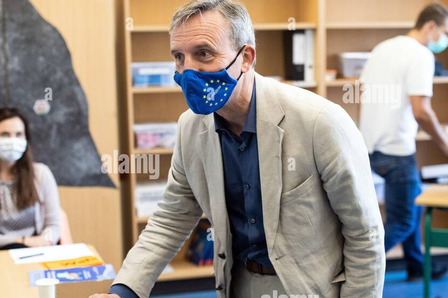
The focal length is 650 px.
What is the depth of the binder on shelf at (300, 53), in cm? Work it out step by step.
Endpoints: (298, 29), (298, 81)
Physical size ≈ 32.6 cm
Size in pixels = 81 − 29 = 52 px
Depth = focal length × physical size / size in pixels = 650 × 32.6 / 52 = 407.5 cm
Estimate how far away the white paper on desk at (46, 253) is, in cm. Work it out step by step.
Endpoints: (11, 257), (91, 250)
Physical size ≈ 29.0 cm
Size in pixels = √((91 − 11)² + (257 − 250)²) = 80 px
Depth = focal length × physical size / size in pixels = 650 × 29.0 / 80 = 235.6 cm
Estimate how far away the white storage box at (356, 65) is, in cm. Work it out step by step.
Endpoints: (338, 55), (369, 55)
Physical size ≈ 20.0 cm
Size in pixels = 369 − 338 = 31 px
Depth = focal length × physical size / size in pixels = 650 × 20.0 / 31 = 419.4 cm
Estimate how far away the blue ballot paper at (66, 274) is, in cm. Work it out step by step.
Endpoints: (29, 279), (114, 271)
Physical size ≈ 26.2 cm
Size in pixels = √((114 − 29)² + (279 − 271)²) = 85 px
Depth = focal length × physical size / size in pixels = 650 × 26.2 / 85 = 200.4 cm
